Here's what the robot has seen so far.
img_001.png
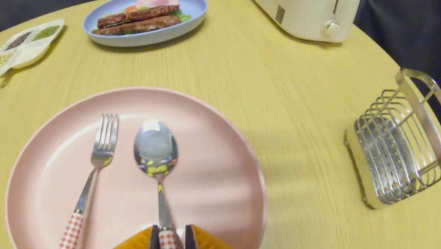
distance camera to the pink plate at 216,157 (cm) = 18.0
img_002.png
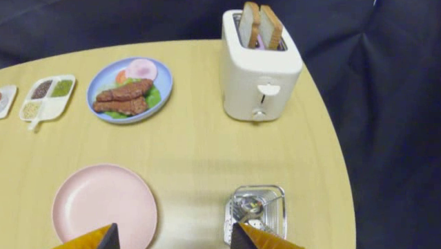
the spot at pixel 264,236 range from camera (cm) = 11.9
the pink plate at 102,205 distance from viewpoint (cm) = 33.5
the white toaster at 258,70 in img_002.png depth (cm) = 33.5
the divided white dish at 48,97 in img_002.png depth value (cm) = 44.6
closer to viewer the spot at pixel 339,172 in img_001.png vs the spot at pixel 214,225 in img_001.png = spot at pixel 214,225 in img_001.png
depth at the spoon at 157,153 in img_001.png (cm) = 17.6
